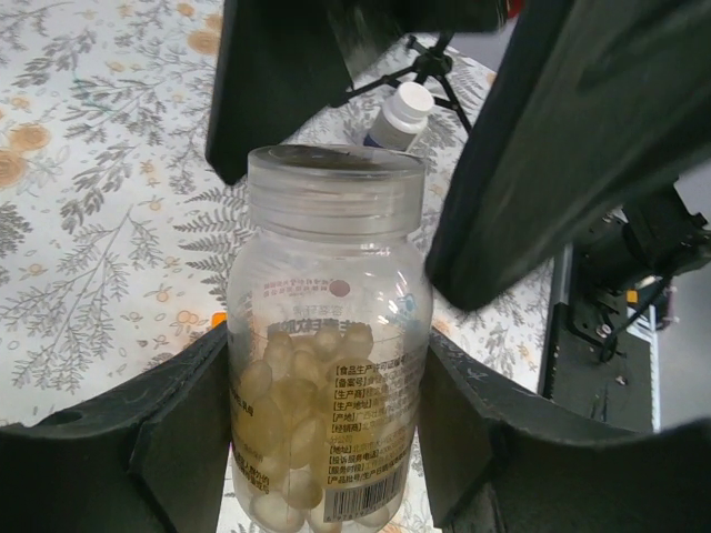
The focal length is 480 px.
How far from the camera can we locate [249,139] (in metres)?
0.135

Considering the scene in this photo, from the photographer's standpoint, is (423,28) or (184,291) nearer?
(423,28)

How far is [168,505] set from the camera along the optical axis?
0.079 meters

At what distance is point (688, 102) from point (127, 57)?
1.753 feet

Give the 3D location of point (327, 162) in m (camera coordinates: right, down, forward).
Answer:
(-0.006, -0.021, 0.097)

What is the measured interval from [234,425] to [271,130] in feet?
0.271

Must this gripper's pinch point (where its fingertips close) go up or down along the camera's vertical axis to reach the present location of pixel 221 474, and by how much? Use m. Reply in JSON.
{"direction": "down", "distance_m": 0.032}

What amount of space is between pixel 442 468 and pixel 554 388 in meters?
0.415

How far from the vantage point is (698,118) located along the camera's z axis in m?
0.077

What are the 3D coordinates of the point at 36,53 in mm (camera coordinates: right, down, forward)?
(-310, -207, 446)

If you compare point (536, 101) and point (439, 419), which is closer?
point (536, 101)

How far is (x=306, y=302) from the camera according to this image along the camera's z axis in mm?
98

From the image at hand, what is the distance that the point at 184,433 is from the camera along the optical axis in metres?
0.087

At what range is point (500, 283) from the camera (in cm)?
6.9

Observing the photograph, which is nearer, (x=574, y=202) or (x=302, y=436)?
(x=574, y=202)

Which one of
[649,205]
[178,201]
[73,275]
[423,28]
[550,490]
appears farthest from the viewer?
[649,205]

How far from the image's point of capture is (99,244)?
0.381m

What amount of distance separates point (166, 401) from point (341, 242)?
44mm

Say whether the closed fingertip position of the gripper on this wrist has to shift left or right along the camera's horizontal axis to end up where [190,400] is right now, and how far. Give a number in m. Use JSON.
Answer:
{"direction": "left", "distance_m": 0.022}

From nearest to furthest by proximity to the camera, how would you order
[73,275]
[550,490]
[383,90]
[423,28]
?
[550,490], [423,28], [73,275], [383,90]

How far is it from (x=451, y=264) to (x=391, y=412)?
0.174 feet

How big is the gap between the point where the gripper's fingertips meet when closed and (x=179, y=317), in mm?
266

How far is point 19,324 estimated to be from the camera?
1.092 ft

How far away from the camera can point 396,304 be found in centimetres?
10.2

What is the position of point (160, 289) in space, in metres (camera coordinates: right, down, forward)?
(-0.160, 0.019, 0.383)

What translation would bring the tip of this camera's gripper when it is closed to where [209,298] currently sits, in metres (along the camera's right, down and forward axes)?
(-0.113, 0.006, 0.246)
